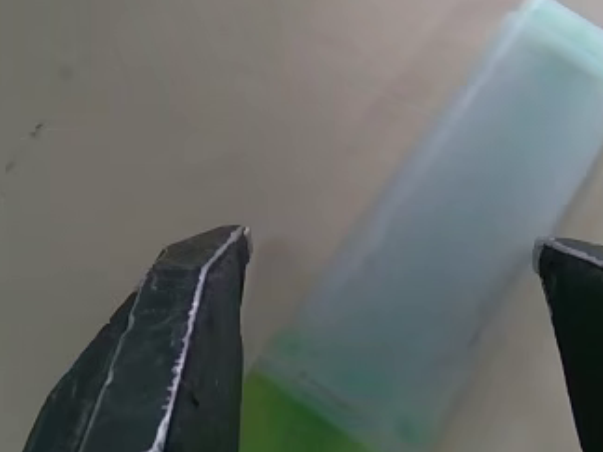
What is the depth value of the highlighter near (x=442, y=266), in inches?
4.0 inches or so.
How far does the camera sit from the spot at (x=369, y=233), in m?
It's about 0.106 metres away.
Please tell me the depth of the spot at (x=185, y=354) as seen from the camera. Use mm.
It's 68 millimetres away.
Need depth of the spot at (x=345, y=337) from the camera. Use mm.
About 99 millimetres.
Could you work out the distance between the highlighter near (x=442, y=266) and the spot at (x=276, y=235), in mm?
26 millimetres
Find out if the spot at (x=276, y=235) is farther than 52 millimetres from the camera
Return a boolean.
True
